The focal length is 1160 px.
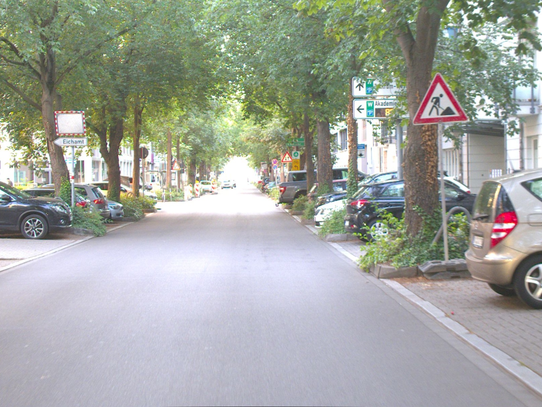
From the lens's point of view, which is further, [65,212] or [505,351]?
[65,212]

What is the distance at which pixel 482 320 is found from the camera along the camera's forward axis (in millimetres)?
12872

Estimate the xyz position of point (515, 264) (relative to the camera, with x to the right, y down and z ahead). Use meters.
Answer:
(2.73, 0.68, 13.00)

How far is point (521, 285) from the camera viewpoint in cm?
1313

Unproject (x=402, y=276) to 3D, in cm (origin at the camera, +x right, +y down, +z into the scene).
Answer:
(200, 111, 1778)

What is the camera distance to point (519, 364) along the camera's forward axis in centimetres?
975

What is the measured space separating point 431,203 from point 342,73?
1586 cm

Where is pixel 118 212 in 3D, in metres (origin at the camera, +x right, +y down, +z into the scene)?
(-5.66, 0.34, 43.02)

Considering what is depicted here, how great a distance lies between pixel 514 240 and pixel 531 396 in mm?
4794

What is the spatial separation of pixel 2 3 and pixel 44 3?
7.43ft

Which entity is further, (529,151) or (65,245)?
(529,151)

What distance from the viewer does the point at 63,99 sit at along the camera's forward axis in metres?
34.8

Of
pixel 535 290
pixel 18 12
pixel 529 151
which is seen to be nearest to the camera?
pixel 535 290

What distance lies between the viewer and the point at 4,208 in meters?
32.1

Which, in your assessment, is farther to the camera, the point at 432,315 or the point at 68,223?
the point at 68,223

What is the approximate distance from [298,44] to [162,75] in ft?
52.1

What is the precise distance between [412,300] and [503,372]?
579 cm

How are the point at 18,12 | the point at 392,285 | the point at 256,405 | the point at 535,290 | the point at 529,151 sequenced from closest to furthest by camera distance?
the point at 256,405, the point at 535,290, the point at 392,285, the point at 18,12, the point at 529,151

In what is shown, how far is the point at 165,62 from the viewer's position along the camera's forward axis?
141 feet

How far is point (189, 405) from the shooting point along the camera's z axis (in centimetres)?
802

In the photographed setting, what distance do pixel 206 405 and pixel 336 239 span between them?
72.3 feet

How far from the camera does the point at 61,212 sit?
32403mm

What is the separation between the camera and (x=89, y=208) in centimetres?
3492
